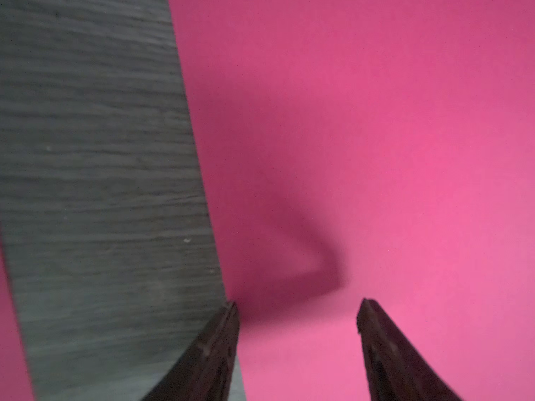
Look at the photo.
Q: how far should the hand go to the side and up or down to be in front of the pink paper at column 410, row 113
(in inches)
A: 2 inches right, 3 inches up
